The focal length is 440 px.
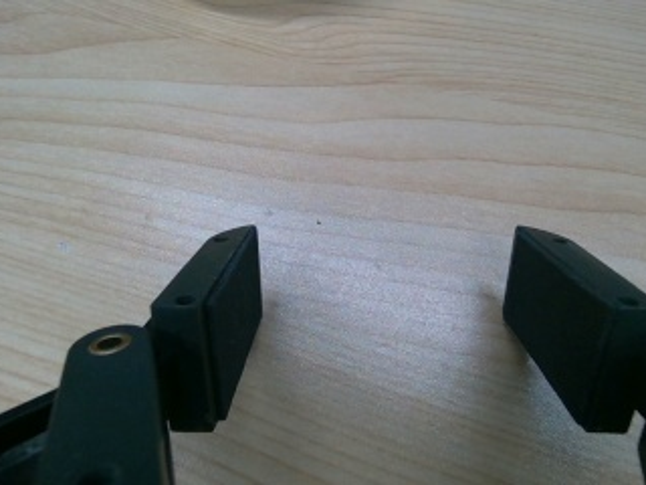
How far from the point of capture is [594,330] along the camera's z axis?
0.064 meters

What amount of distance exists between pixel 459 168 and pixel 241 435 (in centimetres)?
9.1

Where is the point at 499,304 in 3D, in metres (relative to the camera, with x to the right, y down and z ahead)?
(0.044, 0.015, 0.106)

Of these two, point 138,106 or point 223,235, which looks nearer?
point 223,235

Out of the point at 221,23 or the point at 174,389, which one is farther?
the point at 221,23

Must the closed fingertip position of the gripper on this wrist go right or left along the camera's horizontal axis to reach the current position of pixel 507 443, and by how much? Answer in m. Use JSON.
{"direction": "right", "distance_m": 0.024}

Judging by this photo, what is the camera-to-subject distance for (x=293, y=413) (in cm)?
9.6

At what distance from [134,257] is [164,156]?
0.034m

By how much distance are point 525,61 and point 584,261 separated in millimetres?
103

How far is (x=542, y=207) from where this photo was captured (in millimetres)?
119

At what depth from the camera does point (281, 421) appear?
3.77 inches

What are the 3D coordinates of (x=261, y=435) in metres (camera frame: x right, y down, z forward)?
(-0.013, 0.041, 0.095)

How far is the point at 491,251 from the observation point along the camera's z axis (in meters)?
0.113

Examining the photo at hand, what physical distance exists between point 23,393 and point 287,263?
0.066 metres

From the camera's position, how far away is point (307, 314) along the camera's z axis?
0.353 feet

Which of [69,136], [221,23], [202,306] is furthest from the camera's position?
[221,23]

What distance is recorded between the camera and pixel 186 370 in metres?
0.067

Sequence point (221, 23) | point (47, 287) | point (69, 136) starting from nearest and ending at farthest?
1. point (47, 287)
2. point (69, 136)
3. point (221, 23)

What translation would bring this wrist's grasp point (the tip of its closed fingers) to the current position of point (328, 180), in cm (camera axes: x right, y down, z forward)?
(-1.4, -2.4, 1.5)

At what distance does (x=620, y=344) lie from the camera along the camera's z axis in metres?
0.062

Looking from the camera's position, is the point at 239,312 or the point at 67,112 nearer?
the point at 239,312

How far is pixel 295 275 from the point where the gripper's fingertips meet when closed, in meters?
0.022

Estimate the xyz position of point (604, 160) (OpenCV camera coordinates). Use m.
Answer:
(0.085, -0.025, 0.126)

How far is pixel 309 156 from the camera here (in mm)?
131

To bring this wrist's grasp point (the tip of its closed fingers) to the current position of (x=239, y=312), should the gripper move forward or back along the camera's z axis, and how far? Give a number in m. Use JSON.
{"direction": "back", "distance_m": 0.033}

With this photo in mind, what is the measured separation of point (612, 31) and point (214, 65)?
145 millimetres
